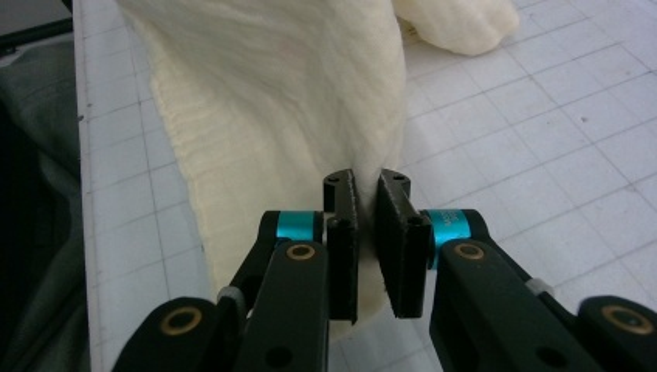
Input: Need depth of point (166, 134) from the camera. Use centimetres.
Output: 14.4
Input: Now find how far point (429, 200) is from point (443, 225). Use centimetres.
Output: 4.7
Input: What's nearer the camera in this picture, point (429, 200) or point (510, 41)?
Output: point (429, 200)
Input: depth of point (634, 19)
Use centimetres.
Output: 16.0
Input: camera to point (391, 247) distance pls
Use centimetres.
Output: 8.2
Input: How far back from the lens is point (443, 225)? Use centimetres.
Output: 7.7
Input: Quick sanity check: point (391, 270) more than 5 cm out from the camera? (yes/no)
Output: Yes.
Input: Let me check the distance from point (391, 270) to point (166, 134). Use centimetres.
Output: 11.3
